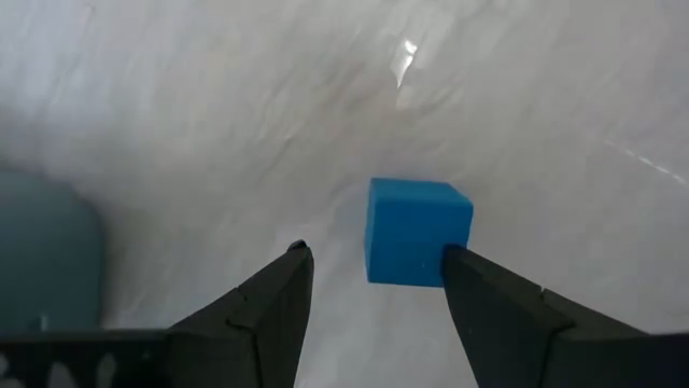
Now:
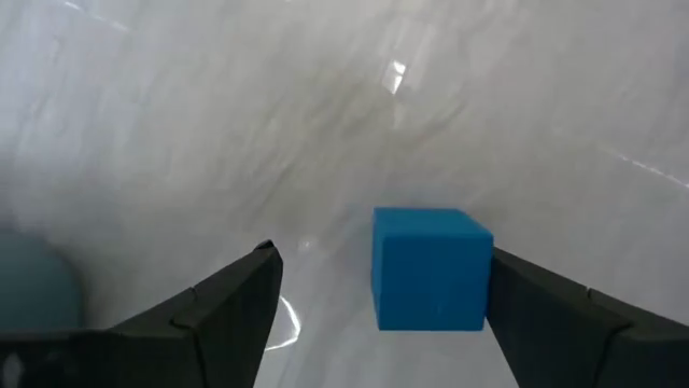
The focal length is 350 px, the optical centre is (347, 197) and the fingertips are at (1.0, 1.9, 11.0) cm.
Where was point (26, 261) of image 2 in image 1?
[56, 205]
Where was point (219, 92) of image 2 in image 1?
[232, 66]
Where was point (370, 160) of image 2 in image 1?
[370, 134]
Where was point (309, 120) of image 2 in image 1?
[314, 95]
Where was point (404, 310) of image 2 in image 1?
[392, 267]
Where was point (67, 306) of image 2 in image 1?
[90, 250]
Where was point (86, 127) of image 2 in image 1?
[111, 92]
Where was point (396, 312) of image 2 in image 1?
[385, 267]
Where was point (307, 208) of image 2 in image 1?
[308, 177]
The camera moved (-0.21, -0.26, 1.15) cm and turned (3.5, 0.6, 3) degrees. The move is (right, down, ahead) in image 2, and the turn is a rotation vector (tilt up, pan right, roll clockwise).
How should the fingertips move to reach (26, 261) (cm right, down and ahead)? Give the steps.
Match in image 1: (56, 205)
Lens distortion: small
Without the rotation = (56, 205) rotated by (-3.5, -0.6, -3) degrees = (50, 242)
Shift in x = 50 - 26 = 24 px
Pixels from centre = 50 - 347 = -297 px
Depth = (focal length * move right - pixels from centre * move ahead) / shift = (350 * (-0.21) - (-297) * 1.15) / 24 = (-73.5 - (-341.55)) / 24 = 268.05 / 24 = 11.2 cm
Right of the camera = (x - centre x) * depth / focal length = (26 - 347) * 11.2 / 350 = -10.3 cm
Down from the camera = (y - centre y) * depth / focal length = (261 - 197) * 11.2 / 350 = 2.0 cm
From the fingertips = (right, down, depth) - fingertips = (-10.3, 2.0, 11.2) - (1.0, 1.9, 11.0) = (-11.3, 0.1, 0.2) cm
If I closed now, would that point be between the fingertips? no
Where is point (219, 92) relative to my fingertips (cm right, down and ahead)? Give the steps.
Match in image 1: (232, 66)
Lens distortion: small
Without the rotation = (232, 66) rotated by (-3.5, -0.6, -3) degrees = (224, 96)
Shift in x = 224 - 219 = 5 px, too small to triangulate
Estimated depth ~ 10.8 cm
Right of the camera = (x - centre x) * depth / focal length = (219 - 347) * 10.8 / 350 = -3.9 cm
Down from the camera = (y - centre y) * depth / focal length = (92 - 197) * 10.8 / 350 = -3.2 cm
From the fingertips = (right, down, depth) - fingertips = (-3.9, -3.2, 10.8) - (1.0, 1.9, 11.0) = (-4.9, -5.1, -0.2) cm
If I closed now, would that point be between the fingertips? no
